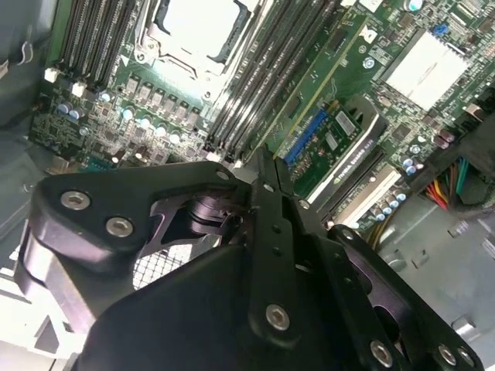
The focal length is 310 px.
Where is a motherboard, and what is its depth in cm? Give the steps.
Pixel: (354, 89)
Opposite edges: (35, 115), (472, 115)
Apparent size = 472 - 35 = 437 px
Actual size ≈ 36.0 cm
Distance from the camera = focal length · actual size / apparent size = 310 · 36.0 / 437 = 25.5 cm
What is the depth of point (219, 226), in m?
0.12
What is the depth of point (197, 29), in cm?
21.2
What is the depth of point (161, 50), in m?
0.22
